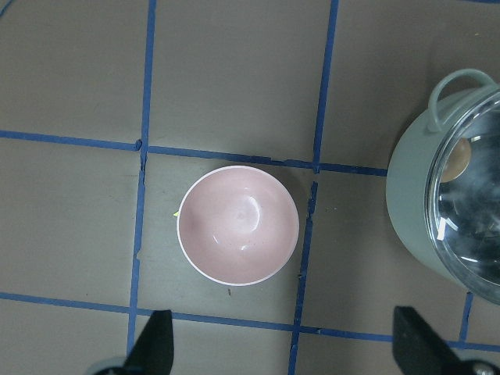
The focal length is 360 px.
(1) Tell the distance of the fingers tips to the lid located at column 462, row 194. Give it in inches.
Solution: About 15.5 in
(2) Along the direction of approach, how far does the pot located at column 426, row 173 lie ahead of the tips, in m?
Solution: About 0.225 m
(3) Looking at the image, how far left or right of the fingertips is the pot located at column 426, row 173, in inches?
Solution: Right: 6.7 in
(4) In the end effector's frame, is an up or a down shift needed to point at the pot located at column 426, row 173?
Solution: Up
